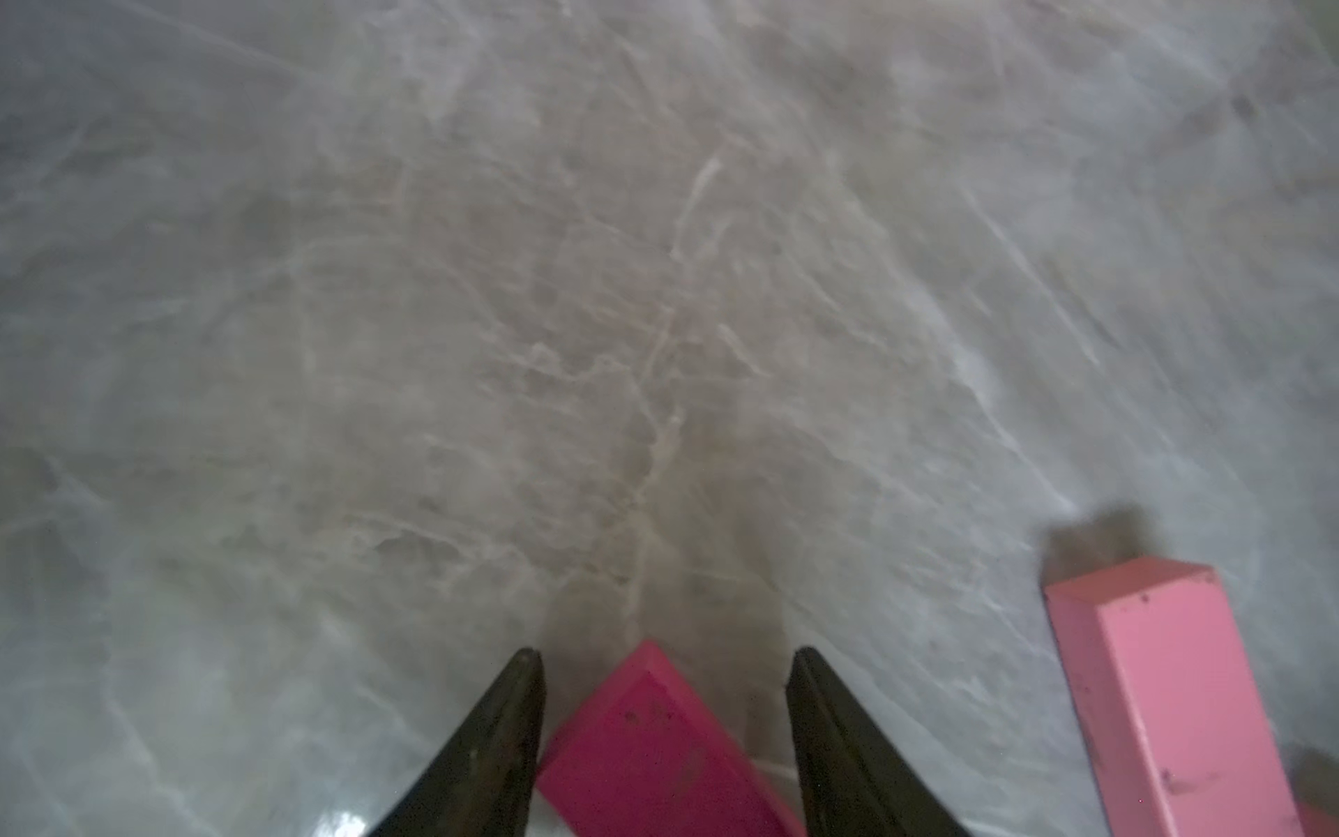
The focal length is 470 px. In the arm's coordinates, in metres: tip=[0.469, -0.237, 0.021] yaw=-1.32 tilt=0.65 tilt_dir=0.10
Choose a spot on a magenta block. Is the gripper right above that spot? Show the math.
Magenta block: pixel (646, 753)
Where the gripper would land: (667, 678)
Error right in the picture ~ -0.004 m
Error up in the picture ~ -0.009 m
Picture right, in the arm's axes = (cos(yaw), sin(yaw)) = (cos(-1.32), sin(-1.32)) = (0.248, -0.969)
Picture up, in the arm's axes = (-sin(yaw), cos(yaw)) = (0.969, 0.248)
Move = error right * picture right + error up * picture up = -0.004 * (0.248, -0.969) + (-0.009) * (0.969, 0.248) = (-0.010, 0.002) m
New position = tip + move = (0.469, -0.237) + (-0.010, 0.002) = (0.459, -0.235) m
Distance to move = sqrt((-0.010)**2 + 0.002**2) = 0.010 m
Lined up (within 0.02 m)? 0.010 < 0.02, so yes
